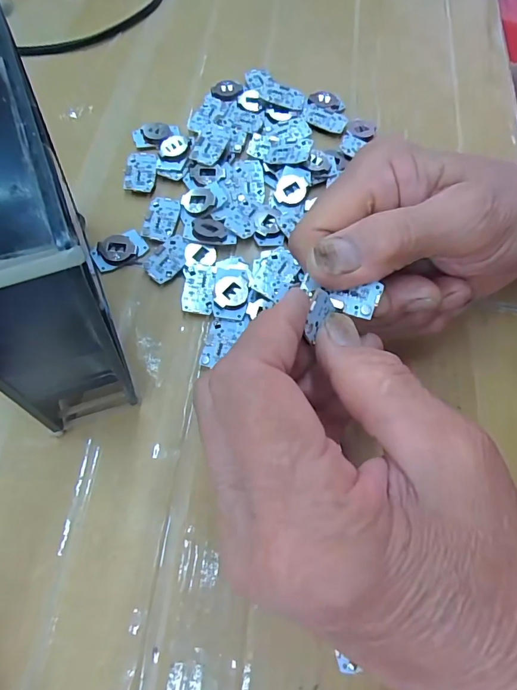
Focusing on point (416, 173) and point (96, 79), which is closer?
point (416, 173)

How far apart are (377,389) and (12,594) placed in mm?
169

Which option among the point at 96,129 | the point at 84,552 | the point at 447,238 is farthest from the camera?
the point at 96,129

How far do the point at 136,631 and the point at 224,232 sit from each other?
0.633 ft

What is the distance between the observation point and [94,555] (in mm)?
177

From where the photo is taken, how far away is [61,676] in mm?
161

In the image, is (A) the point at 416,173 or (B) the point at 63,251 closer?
(B) the point at 63,251

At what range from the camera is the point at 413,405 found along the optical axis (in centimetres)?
11.9

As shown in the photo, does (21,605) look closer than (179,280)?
Yes

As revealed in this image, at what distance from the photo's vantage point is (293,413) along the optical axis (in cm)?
10.4

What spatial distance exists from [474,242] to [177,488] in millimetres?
158

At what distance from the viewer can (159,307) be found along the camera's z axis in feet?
0.738

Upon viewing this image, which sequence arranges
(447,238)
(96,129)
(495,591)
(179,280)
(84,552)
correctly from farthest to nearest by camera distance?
(96,129) > (179,280) > (84,552) > (447,238) > (495,591)

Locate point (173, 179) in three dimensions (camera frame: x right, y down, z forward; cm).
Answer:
(-5.2, -10.1, 25.5)

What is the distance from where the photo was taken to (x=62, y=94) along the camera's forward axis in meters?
0.284

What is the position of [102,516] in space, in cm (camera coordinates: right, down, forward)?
(-6.8, 7.4, 18.2)

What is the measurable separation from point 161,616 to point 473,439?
0.142 meters

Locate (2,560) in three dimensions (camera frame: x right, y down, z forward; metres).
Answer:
(-0.107, 0.090, 0.175)

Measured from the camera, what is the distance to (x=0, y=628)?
16.7cm

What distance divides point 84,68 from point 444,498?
0.343 metres

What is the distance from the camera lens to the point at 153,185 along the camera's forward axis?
0.829 ft

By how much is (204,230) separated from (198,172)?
0.045 meters

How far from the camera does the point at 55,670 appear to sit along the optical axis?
16.2 centimetres
